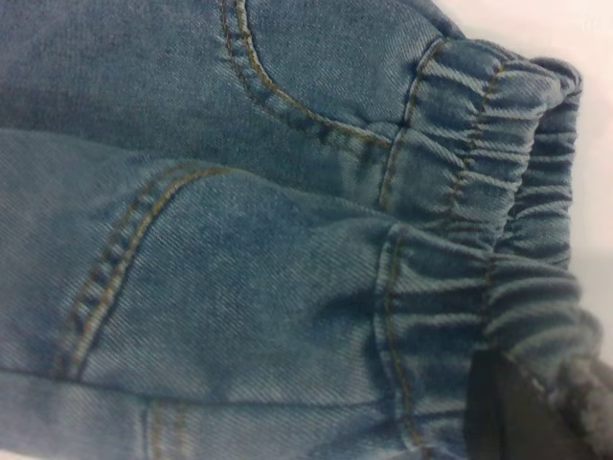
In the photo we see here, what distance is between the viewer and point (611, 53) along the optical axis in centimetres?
20.1

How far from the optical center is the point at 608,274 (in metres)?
0.192
